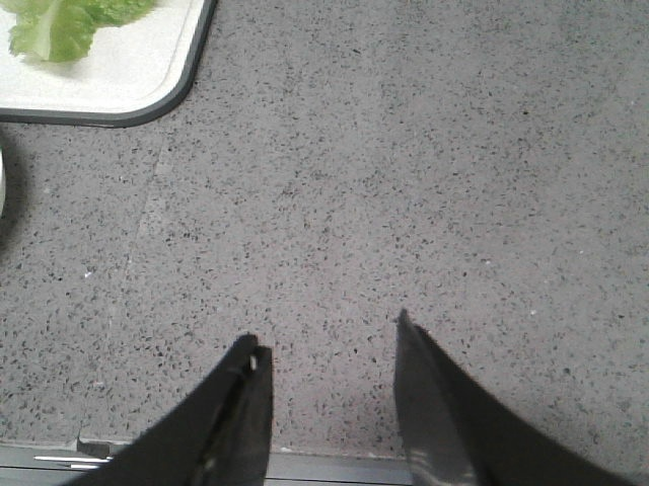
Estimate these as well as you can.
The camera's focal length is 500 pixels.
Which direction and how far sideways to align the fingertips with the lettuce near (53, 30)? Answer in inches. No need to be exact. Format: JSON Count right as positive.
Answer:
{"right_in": -7}
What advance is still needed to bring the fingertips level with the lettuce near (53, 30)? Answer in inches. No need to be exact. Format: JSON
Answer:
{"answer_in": 10}
